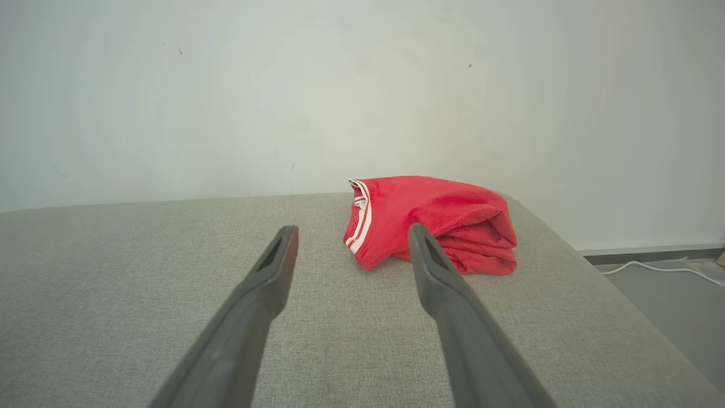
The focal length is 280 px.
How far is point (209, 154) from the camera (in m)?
0.610
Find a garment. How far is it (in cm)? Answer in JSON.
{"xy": [459, 208], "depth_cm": 32.0}
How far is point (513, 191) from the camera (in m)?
0.675
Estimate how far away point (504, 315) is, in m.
0.265
